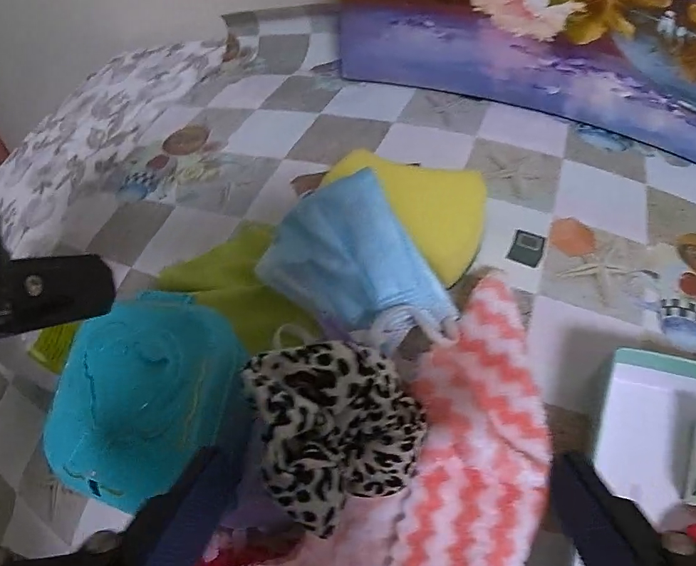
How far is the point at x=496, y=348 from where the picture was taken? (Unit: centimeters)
19.9 centimetres
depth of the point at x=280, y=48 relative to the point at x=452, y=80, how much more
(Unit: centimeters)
9.3 centimetres
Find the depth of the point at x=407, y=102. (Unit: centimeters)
34.5 centimetres
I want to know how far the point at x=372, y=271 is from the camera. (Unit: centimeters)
20.5 centimetres
